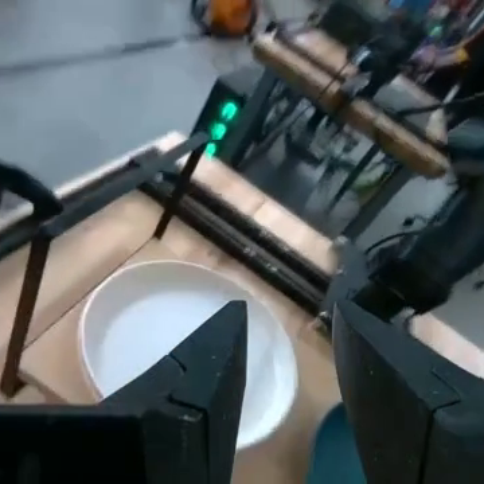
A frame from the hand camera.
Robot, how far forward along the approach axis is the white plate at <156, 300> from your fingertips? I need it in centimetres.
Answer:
26.9 centimetres.
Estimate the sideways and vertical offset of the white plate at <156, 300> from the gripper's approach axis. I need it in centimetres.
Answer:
Left: 10.5 centimetres; down: 13.2 centimetres.
